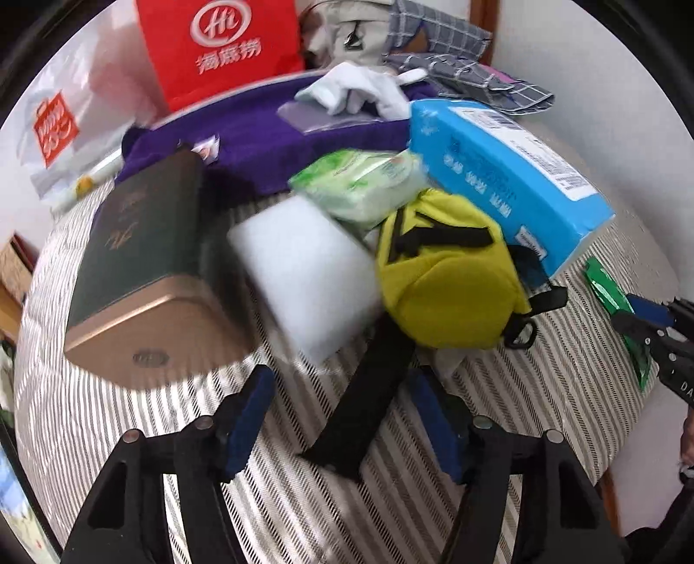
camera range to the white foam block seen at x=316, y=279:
0.11 meters
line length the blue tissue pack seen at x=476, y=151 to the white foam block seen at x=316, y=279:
0.13 meters
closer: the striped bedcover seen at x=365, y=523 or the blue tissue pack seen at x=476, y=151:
The striped bedcover
